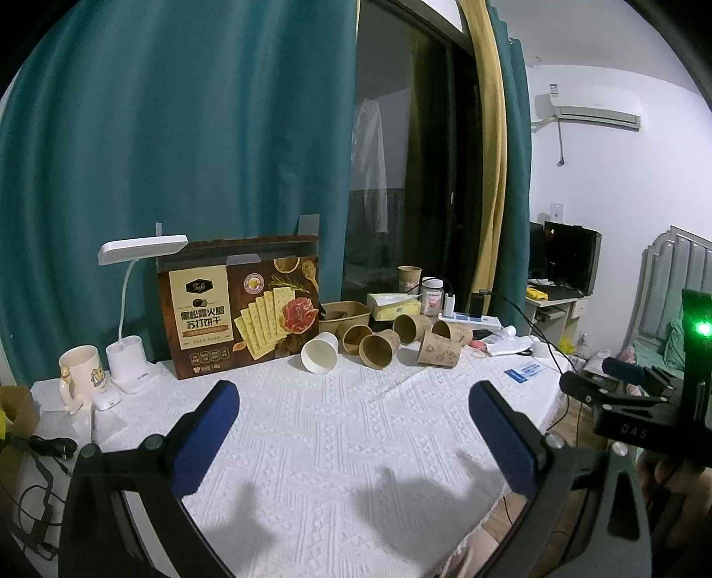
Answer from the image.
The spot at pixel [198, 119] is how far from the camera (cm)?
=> Approximately 40.4 centimetres.
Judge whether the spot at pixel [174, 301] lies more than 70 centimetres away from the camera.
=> No.
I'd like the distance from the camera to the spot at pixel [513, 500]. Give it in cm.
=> Approximately 75.5 centimetres.
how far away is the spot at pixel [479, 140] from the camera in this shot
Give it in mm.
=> Approximately 1015 millimetres.
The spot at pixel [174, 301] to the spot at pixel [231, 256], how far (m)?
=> Approximately 0.135 metres.
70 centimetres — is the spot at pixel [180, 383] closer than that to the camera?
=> Yes.
